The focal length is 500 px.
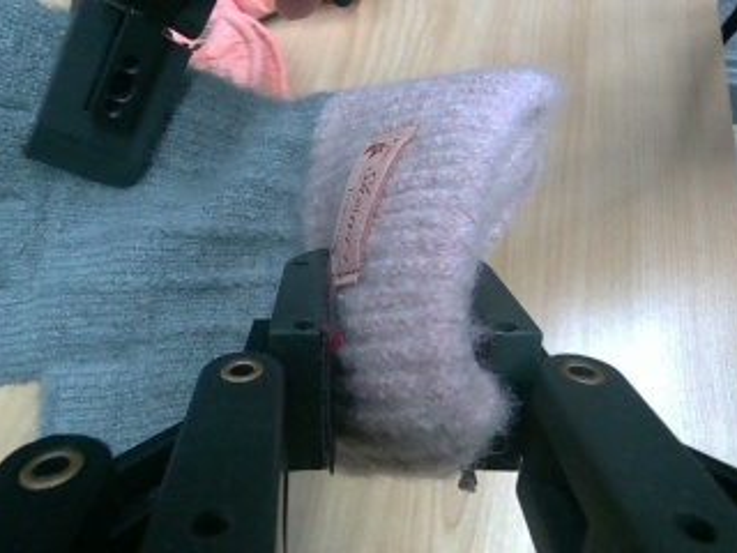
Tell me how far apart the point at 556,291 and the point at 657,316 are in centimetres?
4.7

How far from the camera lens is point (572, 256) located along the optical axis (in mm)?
267

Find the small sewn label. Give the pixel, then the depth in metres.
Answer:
(367,201), 0.091 metres

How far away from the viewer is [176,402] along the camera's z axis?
0.098 metres

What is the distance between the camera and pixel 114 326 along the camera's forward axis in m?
0.101

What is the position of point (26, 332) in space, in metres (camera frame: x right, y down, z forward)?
(-0.073, 0.012, 0.101)

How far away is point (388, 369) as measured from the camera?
7.6 cm

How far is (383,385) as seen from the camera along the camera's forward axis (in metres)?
0.076

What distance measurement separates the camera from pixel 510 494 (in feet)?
0.711

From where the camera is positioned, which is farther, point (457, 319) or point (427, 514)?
point (427, 514)

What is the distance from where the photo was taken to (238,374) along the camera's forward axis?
0.221 feet

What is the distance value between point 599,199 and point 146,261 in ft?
0.825

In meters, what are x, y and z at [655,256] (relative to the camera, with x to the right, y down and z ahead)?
(0.145, -0.010, 0.263)

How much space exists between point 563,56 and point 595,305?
0.179 meters

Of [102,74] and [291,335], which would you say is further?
[102,74]

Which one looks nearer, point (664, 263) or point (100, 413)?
point (100, 413)

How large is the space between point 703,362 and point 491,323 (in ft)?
0.693

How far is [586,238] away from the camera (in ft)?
0.890
